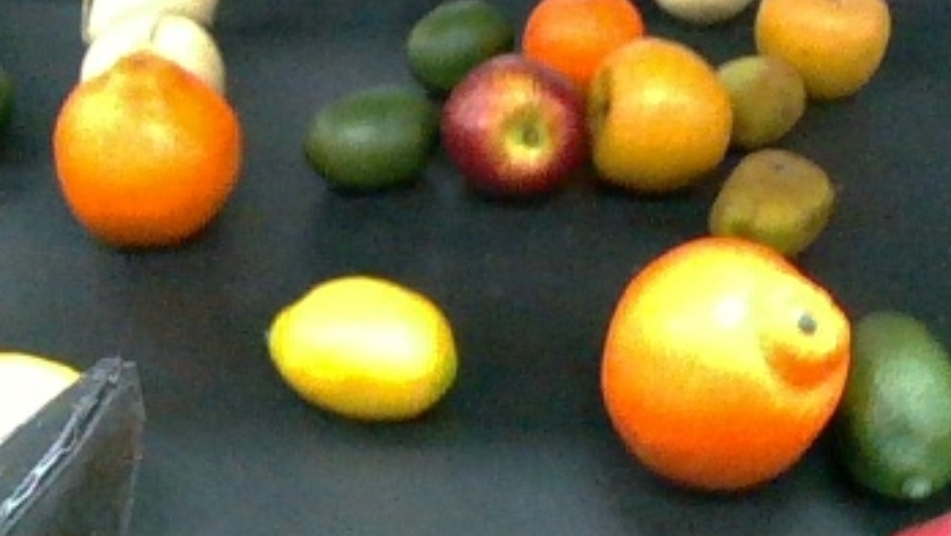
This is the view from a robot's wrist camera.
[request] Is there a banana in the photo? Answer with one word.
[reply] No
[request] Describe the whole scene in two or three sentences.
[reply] Various fruits are scattered on a dark surface, including a yellow lemon, bright orange citrus fruits, a red apple and dark green fruits that look like avocados. Some brownish-green fruits like kiwis and yellowish-orange round fruits are grouped near the top right. A dark, angular object pokes in at the lower left corner.
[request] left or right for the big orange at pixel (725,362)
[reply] right
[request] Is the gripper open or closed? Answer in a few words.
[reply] Can't tell for sure from this view.
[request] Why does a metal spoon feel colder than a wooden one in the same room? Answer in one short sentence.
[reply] Metal conducts heat away from your hand faster than wood does.
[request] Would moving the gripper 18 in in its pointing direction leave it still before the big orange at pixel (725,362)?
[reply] no
